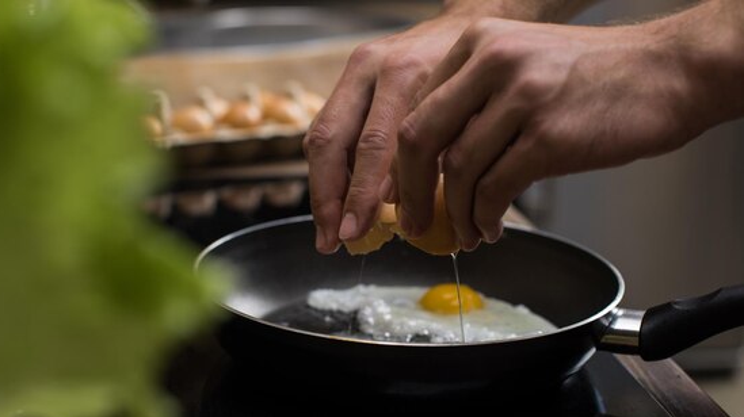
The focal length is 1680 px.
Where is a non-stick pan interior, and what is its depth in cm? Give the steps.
Position in the image: (397, 261)
Edges: (202, 257), (621, 282)
Size in the image = √((621 − 202)² + (282 − 257)²) = 420 px
Physical size ≈ 27.0 cm
Depth = focal length × physical size ÷ size in the image = 1680 × 27.0 ÷ 420 = 108.0 cm
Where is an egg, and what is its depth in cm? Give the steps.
Position in the image: (430, 313)
Edges: (308, 302), (554, 326)
Size in the image = √((554 − 308)² + (326 − 302)²) = 247 px
Physical size ≈ 15.1 cm
Depth = focal length × physical size ÷ size in the image = 1680 × 15.1 ÷ 247 = 102.7 cm
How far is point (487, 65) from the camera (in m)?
0.832
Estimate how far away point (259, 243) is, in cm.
107.9
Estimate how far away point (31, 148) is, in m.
0.544
